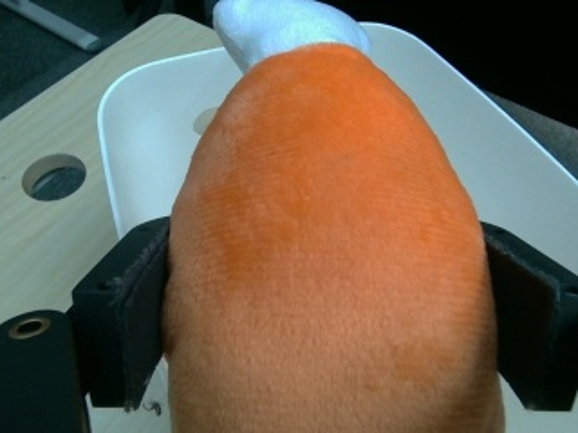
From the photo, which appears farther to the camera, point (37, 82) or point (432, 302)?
point (37, 82)

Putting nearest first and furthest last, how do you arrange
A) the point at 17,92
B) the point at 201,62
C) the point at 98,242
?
1. the point at 201,62
2. the point at 98,242
3. the point at 17,92

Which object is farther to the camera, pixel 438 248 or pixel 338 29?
pixel 338 29

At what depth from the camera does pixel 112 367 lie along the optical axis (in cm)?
6.5

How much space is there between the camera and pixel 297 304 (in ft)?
0.21

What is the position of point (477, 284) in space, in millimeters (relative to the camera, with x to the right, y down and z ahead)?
(35, 13, 73)

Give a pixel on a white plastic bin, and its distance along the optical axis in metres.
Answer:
[521,170], 0.207 metres

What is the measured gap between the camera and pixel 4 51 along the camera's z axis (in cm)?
125.5

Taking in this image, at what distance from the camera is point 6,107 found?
1139mm

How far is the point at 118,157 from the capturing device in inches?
7.11

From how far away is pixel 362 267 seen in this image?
6.5 cm

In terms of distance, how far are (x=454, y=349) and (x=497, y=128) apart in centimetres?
17.8

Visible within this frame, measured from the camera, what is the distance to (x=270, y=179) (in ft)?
0.23

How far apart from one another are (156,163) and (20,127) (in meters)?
0.20

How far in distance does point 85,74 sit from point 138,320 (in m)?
0.39

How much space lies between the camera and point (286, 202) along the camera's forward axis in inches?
2.73

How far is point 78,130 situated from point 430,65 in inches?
11.62

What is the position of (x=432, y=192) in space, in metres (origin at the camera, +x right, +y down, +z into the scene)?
(0.027, -0.005, 0.075)
